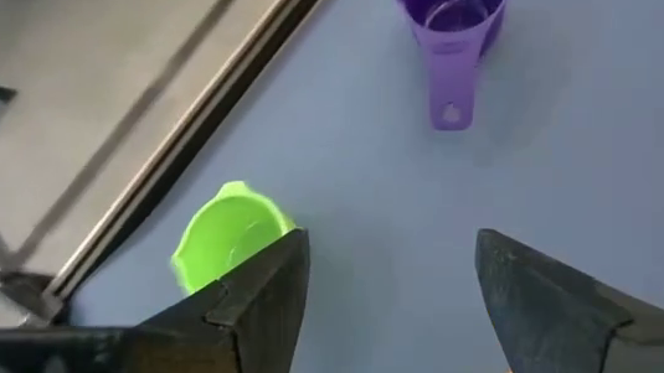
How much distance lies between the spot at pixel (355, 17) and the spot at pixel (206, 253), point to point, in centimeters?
23.9 cm.
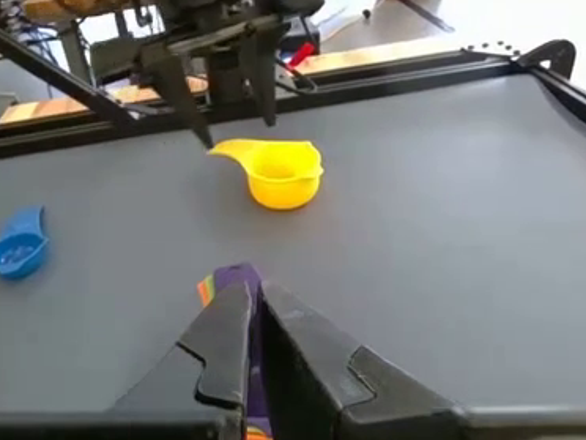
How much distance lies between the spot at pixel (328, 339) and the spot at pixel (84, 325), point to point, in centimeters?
35.3 cm.
